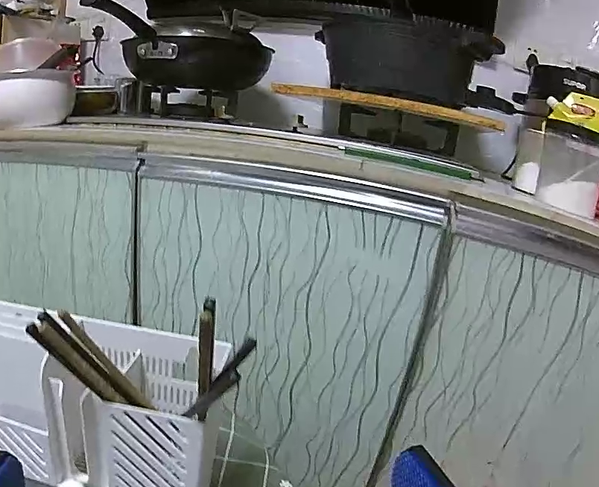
I'd like the distance from the camera to pixel (187, 476). -> 12.4in
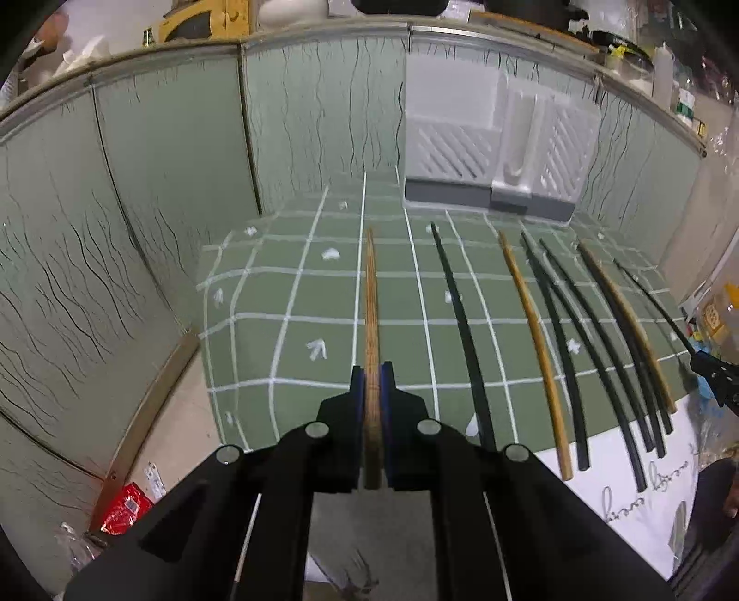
I'd like the distance from the camera to pixel (502, 427). -> 5.6in
